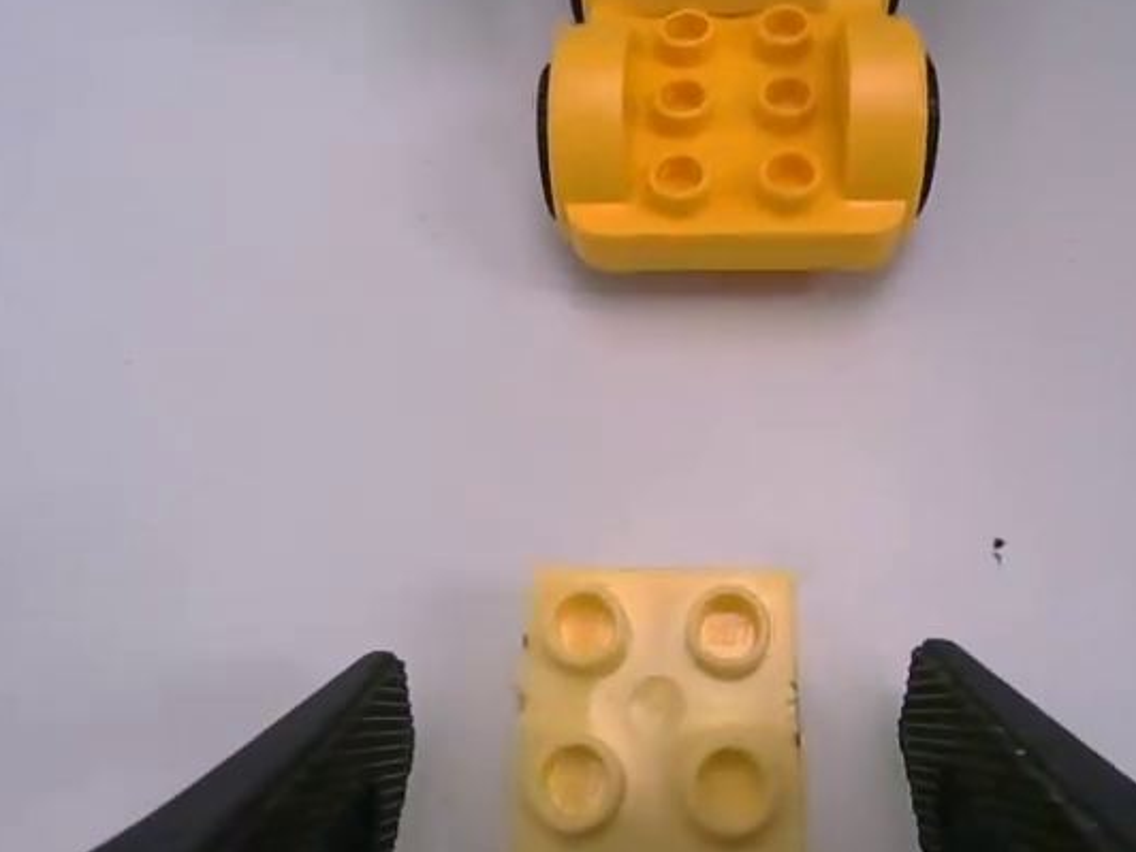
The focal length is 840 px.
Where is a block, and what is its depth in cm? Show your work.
Location: (658, 722)
Edge pixels: (519, 729), (799, 729)
Span in pixels = 799 - 519 = 280 px
True span: about 3.1 cm
Depth = focal length * true span / span in pixels = 840 * 3.1 / 280 = 9.3 cm
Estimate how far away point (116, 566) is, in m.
0.126
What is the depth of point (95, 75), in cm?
17.9
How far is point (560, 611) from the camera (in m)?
0.098
